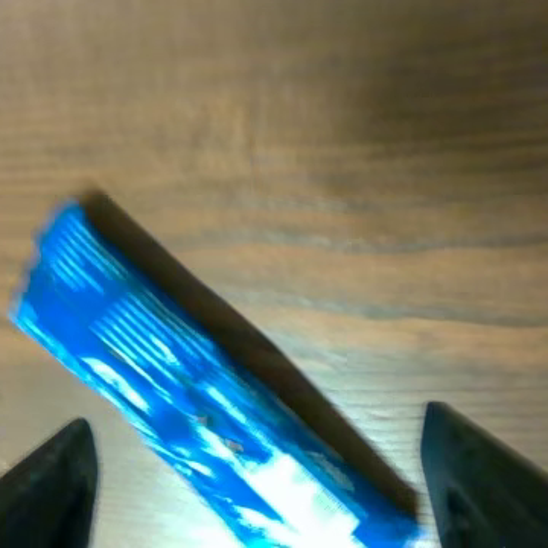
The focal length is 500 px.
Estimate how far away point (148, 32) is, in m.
0.21
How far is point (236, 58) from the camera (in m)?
0.20
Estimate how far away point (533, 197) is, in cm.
17.6
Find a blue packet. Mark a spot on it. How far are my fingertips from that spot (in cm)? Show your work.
Where the fingertips would meet: at (244, 453), depth ≈ 9.5 cm
Blue packet: at (291, 501), depth ≈ 18.3 cm
Ahead = object depth − fingertip depth = 18.3 − 9.5 = 8.8 cm
Right of the fingertips ≈ 1.7 cm
Down from the fingertips ≈ 5.1 cm
Distance = √(ahead² + right² + down²) = √(8.8² + 1.7² + 5.1²) = 10.3 cm
